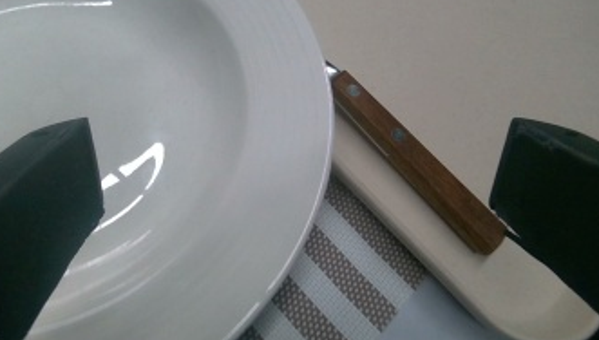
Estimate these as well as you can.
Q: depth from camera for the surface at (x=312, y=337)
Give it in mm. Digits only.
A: 146
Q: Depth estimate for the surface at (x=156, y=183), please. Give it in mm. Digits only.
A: 147
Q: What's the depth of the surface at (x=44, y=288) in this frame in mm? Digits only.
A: 65
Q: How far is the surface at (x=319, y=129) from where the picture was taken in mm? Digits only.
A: 141
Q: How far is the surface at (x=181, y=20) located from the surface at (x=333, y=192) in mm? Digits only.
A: 99
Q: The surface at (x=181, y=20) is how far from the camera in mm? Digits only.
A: 165
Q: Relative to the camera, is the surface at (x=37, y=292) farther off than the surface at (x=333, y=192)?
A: no
